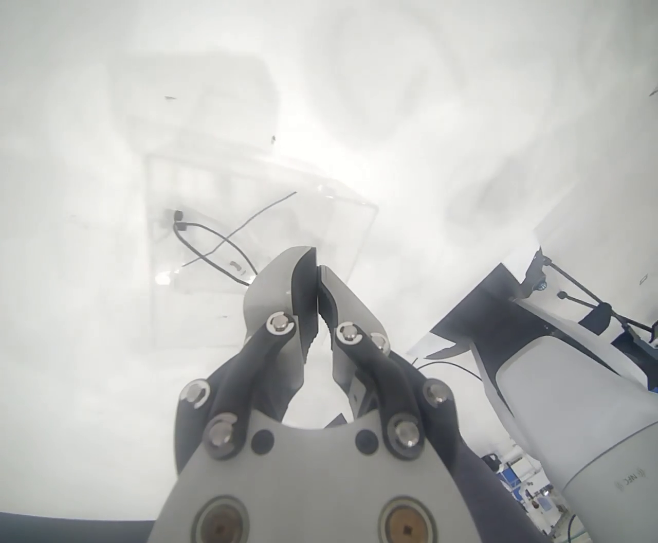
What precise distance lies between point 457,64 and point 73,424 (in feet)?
1.27

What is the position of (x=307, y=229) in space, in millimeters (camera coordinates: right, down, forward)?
(-8, -28, 161)

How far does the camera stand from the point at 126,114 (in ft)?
0.34

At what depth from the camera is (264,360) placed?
0.266 ft

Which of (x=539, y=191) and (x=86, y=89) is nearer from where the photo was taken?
(x=86, y=89)

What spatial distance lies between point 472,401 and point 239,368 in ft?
7.60

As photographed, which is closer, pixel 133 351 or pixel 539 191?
pixel 133 351

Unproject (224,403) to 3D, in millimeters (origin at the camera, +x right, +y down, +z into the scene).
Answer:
(-26, 36, 66)

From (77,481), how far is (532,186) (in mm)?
542

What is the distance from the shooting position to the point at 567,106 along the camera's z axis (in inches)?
6.34

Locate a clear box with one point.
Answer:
[206,174]

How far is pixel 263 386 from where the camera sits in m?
0.08

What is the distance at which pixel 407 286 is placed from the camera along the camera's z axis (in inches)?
8.51

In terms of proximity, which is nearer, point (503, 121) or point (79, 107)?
point (79, 107)

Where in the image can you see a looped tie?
[176, 215]

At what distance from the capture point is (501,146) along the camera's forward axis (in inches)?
6.52

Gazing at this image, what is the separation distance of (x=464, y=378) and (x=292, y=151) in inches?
75.91

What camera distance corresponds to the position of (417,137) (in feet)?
0.48

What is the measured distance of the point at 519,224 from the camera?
21.4 cm
